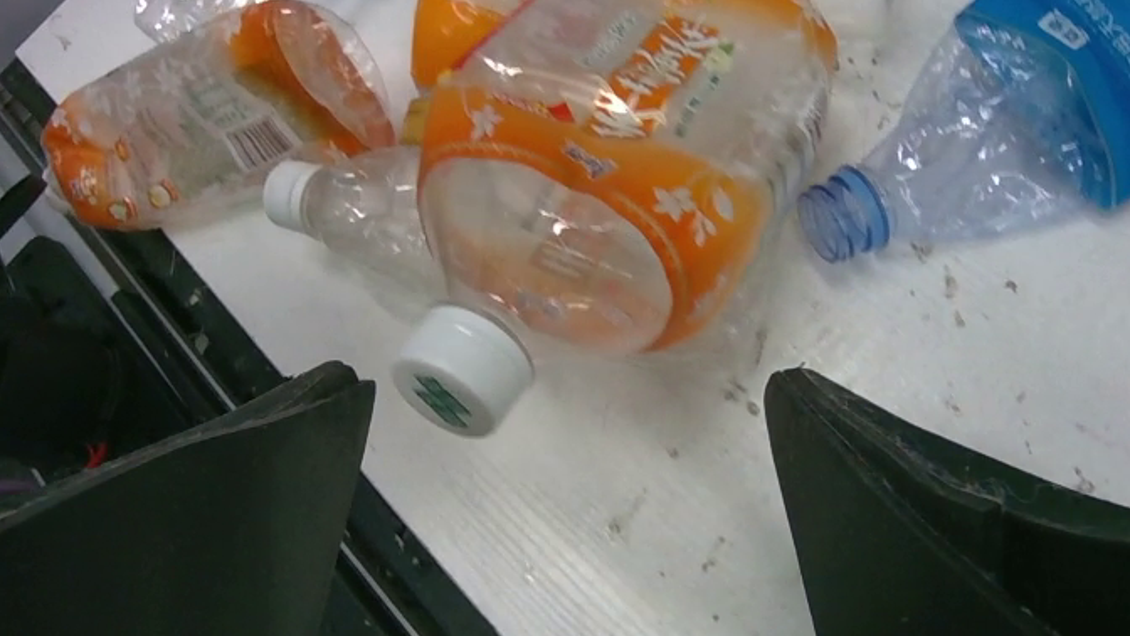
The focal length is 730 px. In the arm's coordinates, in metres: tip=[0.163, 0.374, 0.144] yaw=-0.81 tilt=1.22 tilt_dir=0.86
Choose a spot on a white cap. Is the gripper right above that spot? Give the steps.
White cap: at (463, 372)
Going straight down, the gripper lands at: (672, 457)
Offset right in the picture ≈ -0.028 m
Offset up in the picture ≈ 0.006 m
Picture right, in the arm's axes = (cos(yaw), sin(yaw)) = (cos(-0.81), sin(-0.81)) = (0.689, -0.724)
Picture up, in the arm's axes = (-sin(yaw), cos(yaw)) = (0.724, 0.689)
Move = offset right · picture right + offset up · picture up = -0.028 · (0.689, -0.724) + 0.006 · (0.724, 0.689) = (-0.015, 0.024) m
Target = tip + move = (0.163, 0.374) + (-0.015, 0.024) = (0.148, 0.398) m
Distance to move = √((-0.015)² + 0.024²) = 0.028 m
Lined up (within 0.02 m)? 0.028 ≥ 0.02, so no
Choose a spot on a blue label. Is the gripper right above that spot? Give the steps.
Blue label: at (1122, 53)
Going straight down, the gripper lands at: (672, 457)
Offset right in the picture ≈ 0.165 m
Offset up in the picture ≈ 0.126 m
Picture right, in the arm's axes = (cos(yaw), sin(yaw)) = (cos(-0.81), sin(-0.81)) = (0.689, -0.724)
Picture up, in the arm's axes = (-sin(yaw), cos(yaw)) = (0.724, 0.689)
Move = offset right · picture right + offset up · picture up = 0.165 · (0.689, -0.724) + 0.126 · (0.724, 0.689) = (0.205, -0.033) m
Target = tip + move = (0.163, 0.374) + (0.205, -0.033) = (0.368, 0.341) m
Distance to move = √(0.205² + (-0.033)²) = 0.208 m
Lined up (within 0.02 m)? 0.208 ≥ 0.02, so no
